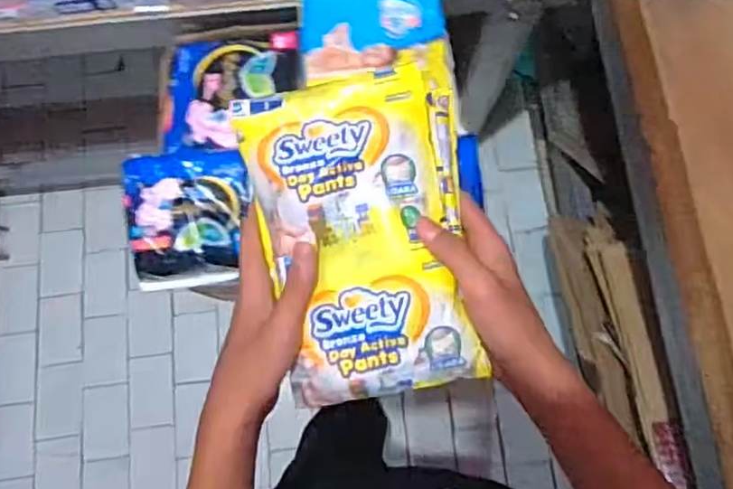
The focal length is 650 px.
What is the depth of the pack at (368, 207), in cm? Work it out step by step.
Edges: (329, 79), (403, 392)
Real size: about 22.2 cm
Size in the image = sqrt((403 - 329)^2 + (392 - 79)^2) = 322 px
Depth = focal length * real size / size in the image = 650 * 22.2 / 322 = 44.8 cm
